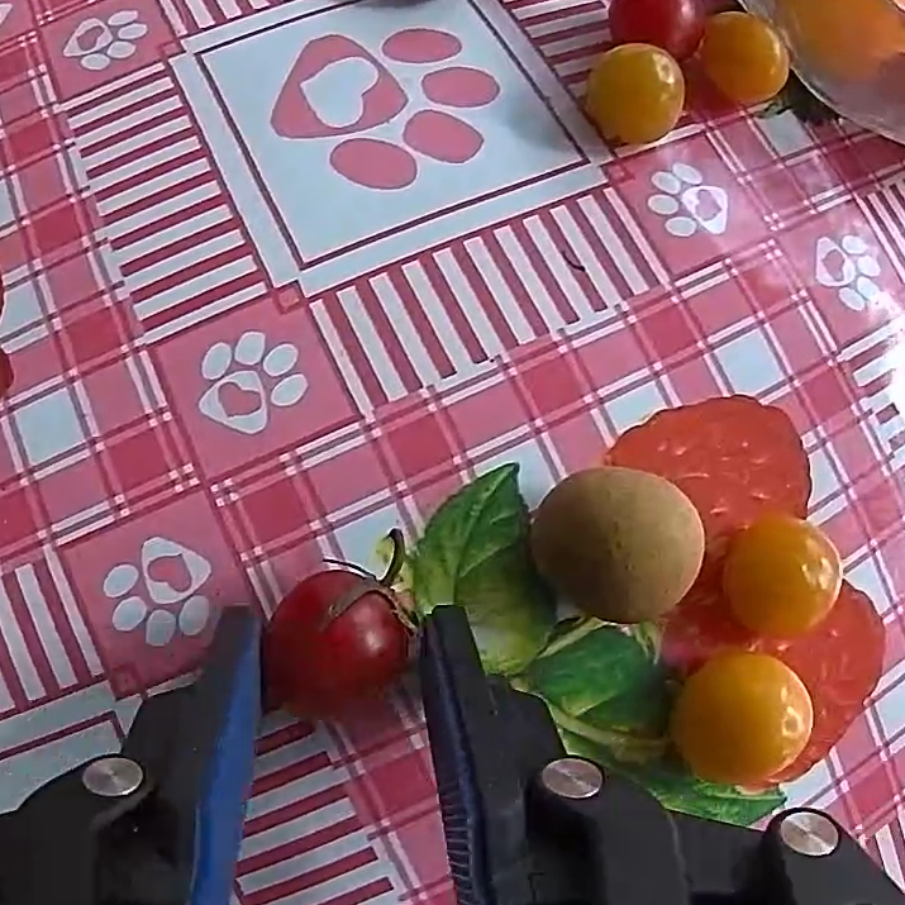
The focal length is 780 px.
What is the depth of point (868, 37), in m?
0.118
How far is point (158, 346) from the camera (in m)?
0.141
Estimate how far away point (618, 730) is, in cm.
12.3
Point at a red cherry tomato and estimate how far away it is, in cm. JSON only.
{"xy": [655, 12], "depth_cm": 14.2}
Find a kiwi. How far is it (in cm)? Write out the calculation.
Pixel: (613, 532)
Opposite edges: (573, 602), (664, 478)
Apparent span = sqrt((664 - 573)^2 + (602 - 478)^2) = 154 px
Physical span: about 2.4 cm
Depth = focal length * physical span / apparent span = 780 * 2.4 / 154 = 12.2 cm
